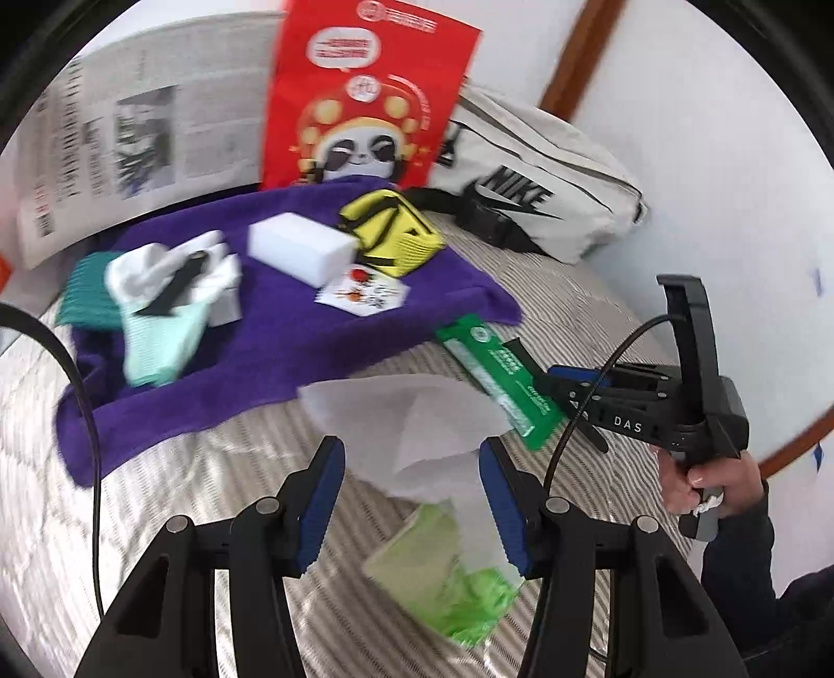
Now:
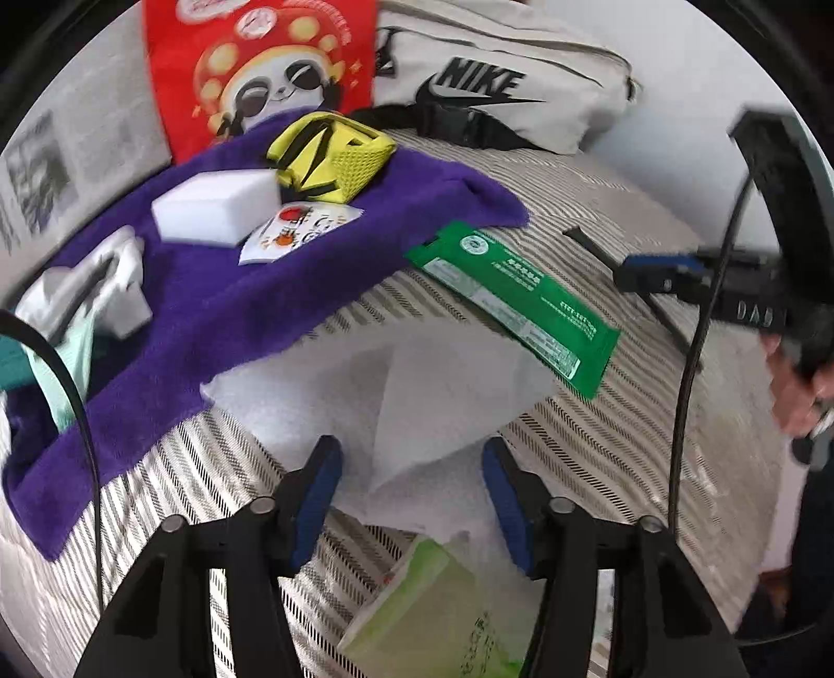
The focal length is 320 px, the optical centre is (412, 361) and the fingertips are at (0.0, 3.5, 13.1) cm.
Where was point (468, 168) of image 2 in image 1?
[491, 278]
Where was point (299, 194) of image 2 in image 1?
[364, 258]
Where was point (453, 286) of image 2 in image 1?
[461, 360]
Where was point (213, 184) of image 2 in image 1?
[308, 232]
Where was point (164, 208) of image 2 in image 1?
[266, 237]
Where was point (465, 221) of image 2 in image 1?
[478, 315]
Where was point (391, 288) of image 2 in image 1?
[420, 352]
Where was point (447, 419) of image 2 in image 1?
[446, 438]
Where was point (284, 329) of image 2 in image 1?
[352, 364]
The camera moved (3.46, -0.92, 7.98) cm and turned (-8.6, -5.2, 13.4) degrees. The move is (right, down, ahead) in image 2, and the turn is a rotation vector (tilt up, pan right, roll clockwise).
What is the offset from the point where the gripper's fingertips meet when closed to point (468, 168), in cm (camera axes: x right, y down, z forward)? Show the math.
In image 1: (491, 278)
Lens distortion: too large to triangulate
Estimated depth ~ 17.0 cm
Right of the camera ~ 3.5 cm
Down from the camera ~ -12.0 cm
Offset = (right, down, depth) - fingertips = (3.5, -12.0, 17.0) - (0.0, 3.5, 13.1) = (3.5, -15.5, 3.9) cm
Between the fingers? no
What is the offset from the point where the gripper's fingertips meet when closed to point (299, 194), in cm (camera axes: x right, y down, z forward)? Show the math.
In image 1: (364, 258)
Lens distortion: too large to triangulate
Estimated depth ~ 19.6 cm
Right of the camera ~ -8.1 cm
Down from the camera ~ -11.9 cm
Offset = (right, down, depth) - fingertips = (-8.1, -11.9, 19.6) - (0.0, 3.5, 13.1) = (-8.1, -15.4, 6.5) cm
Between the fingers? no
